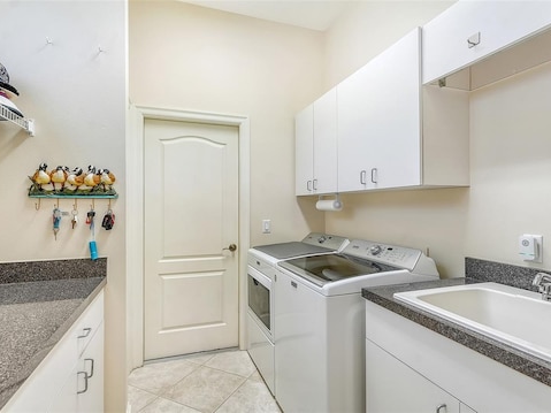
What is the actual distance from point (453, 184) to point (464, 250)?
35cm

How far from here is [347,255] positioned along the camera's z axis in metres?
2.11

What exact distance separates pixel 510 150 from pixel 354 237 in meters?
1.26

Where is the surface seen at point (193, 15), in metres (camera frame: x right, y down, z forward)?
(-0.68, -1.59, 2.49)

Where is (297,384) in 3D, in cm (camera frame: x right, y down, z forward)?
(12, 98, 164)

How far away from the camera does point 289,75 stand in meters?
2.78

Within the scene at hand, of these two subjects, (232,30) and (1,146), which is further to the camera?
(232,30)

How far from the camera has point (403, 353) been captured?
3.74 ft

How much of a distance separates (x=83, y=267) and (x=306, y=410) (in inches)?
53.2

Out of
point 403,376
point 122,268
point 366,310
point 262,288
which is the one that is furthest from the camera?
point 262,288

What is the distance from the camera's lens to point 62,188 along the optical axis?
1.50m

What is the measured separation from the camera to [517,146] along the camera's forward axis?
1.32m

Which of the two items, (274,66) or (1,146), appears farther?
(274,66)

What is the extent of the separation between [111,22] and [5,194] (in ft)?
3.37

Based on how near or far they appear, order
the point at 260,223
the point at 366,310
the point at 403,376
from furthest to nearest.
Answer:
the point at 260,223
the point at 366,310
the point at 403,376

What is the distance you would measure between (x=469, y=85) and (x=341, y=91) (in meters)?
0.74

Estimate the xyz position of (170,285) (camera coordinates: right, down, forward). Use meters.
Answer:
(-0.88, 0.66, 2.50)

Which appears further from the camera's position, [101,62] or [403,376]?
[101,62]

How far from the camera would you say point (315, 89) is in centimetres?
287

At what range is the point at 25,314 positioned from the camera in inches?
39.8

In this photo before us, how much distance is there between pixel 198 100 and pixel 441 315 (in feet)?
7.52

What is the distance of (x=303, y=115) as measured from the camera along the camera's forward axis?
2542 mm

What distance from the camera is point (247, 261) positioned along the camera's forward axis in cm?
259
